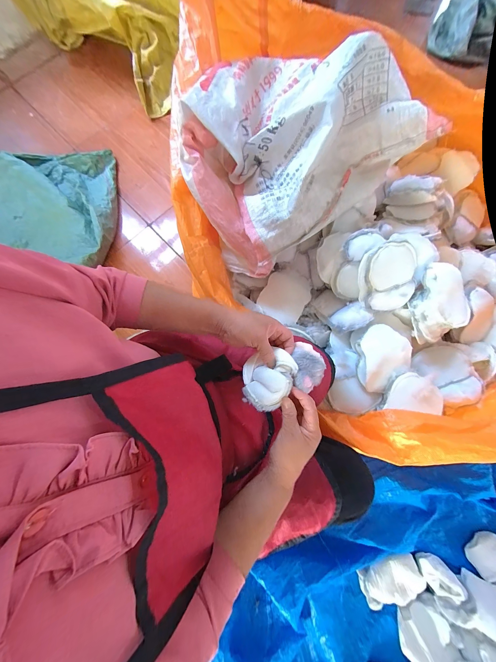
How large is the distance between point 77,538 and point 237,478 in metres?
0.317

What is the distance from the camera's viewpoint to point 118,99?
43.79 inches

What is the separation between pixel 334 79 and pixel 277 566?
1.206 meters

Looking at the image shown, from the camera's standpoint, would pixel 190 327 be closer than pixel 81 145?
Yes

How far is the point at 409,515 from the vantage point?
0.718 m

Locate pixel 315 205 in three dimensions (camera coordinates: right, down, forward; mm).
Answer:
(159, -296, 534)

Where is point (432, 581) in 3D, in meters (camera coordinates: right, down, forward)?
(0.532, 0.719, 0.649)

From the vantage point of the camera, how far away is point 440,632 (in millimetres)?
646

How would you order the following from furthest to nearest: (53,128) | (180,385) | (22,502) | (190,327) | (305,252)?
(53,128) > (305,252) > (190,327) > (180,385) > (22,502)

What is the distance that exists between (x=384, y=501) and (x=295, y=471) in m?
0.624

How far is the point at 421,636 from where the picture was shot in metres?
0.652

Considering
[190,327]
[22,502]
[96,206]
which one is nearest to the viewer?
[22,502]

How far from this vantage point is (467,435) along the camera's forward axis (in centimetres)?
47.0

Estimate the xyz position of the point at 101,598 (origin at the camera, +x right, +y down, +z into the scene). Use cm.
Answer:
(-9.5, 17.2, 14.5)

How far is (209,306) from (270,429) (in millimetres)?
275

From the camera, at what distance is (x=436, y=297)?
540 mm

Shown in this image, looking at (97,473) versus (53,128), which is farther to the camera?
(53,128)

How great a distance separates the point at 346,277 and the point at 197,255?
39.4 centimetres

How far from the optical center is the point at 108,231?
95.8 cm

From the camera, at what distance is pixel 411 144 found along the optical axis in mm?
546

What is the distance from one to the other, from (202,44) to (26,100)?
1.190 metres

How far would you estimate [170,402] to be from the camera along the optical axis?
0.841ft
